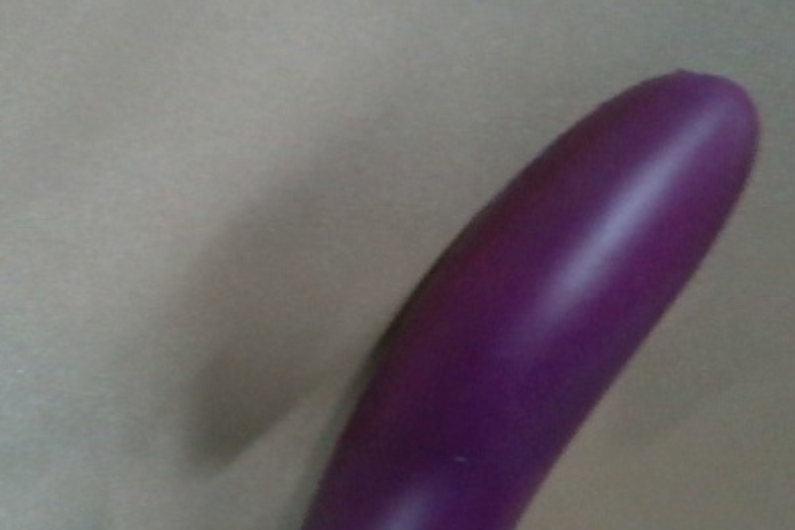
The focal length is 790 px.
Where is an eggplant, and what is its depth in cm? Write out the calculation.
Location: (541, 300)
Edges: (379, 362), (549, 468)
Size in the image = √((549 - 379)² + (468 - 362)²) = 200 px
Physical size ≈ 3.7 cm
Depth = focal length · physical size / size in the image = 790 · 3.7 / 200 = 14.6 cm
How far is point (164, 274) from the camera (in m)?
0.163
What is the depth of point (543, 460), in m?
0.141
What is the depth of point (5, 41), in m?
0.152
